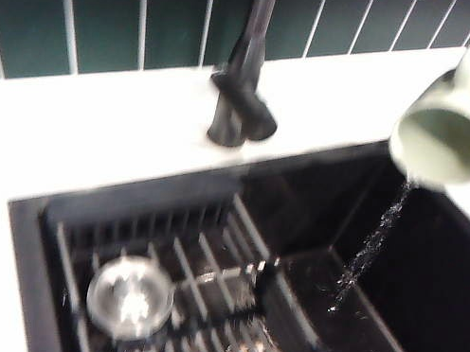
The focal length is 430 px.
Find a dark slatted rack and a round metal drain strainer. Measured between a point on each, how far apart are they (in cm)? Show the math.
Dark slatted rack: pixel (200, 303), depth ≈ 45.6 cm
Round metal drain strainer: pixel (131, 296), depth ≈ 43.6 cm
Gap in the image plane ≈ 7.1 cm
Depth gap = 45.6 − 43.6 = 2.0 cm
Straight-line distance = √(gap in the image plane² + depth gap²) = √(7.1² + 2.0²) = 7.4 cm
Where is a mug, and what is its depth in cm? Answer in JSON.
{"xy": [446, 137], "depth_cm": 40.0}
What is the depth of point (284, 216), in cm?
59.8
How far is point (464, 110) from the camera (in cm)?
36.0
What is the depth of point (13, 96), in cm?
46.9
